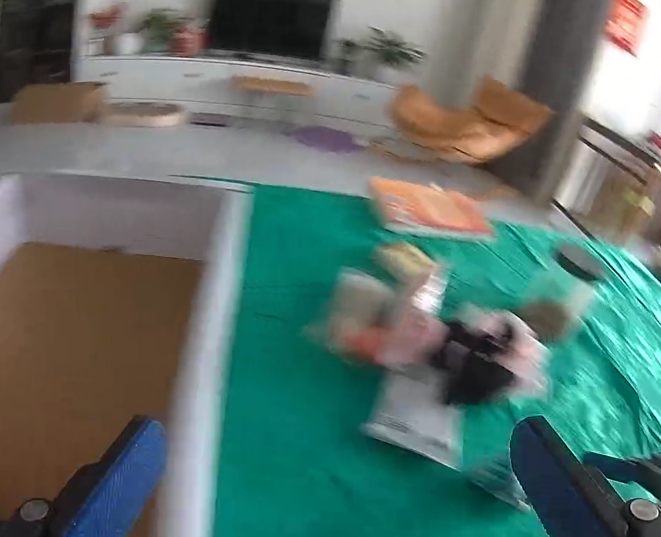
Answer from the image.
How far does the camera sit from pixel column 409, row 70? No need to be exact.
2.7 m
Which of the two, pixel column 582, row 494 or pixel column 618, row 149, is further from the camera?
pixel column 618, row 149
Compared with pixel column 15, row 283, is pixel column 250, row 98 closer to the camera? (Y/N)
N
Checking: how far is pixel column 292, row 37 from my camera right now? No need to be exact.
2.5 m
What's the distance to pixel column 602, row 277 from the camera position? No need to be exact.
0.4 m
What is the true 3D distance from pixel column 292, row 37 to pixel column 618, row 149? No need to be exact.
2.1 m
